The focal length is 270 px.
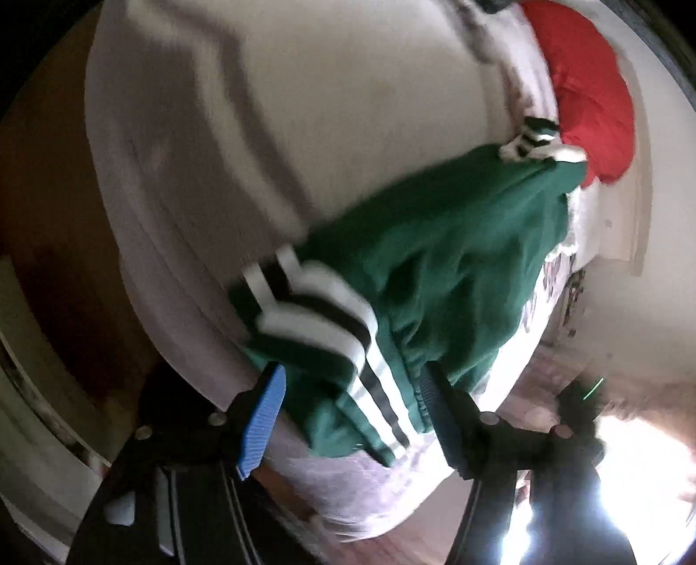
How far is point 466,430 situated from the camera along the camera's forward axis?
0.226 feet

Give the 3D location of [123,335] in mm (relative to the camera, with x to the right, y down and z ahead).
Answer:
(-351, 78, 305)

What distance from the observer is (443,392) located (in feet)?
0.289

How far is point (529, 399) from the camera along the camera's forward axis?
1.130 m

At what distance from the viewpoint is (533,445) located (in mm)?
58

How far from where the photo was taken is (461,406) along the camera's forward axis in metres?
0.079

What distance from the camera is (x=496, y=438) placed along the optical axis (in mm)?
62

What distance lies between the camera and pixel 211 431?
2.62 inches

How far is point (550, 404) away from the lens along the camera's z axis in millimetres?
1030

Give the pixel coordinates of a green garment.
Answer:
(437, 260)

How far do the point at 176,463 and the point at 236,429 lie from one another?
24 mm

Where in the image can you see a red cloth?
[586,98]

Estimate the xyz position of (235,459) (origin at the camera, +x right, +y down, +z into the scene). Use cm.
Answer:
(-3.1, 4.9, 5.8)
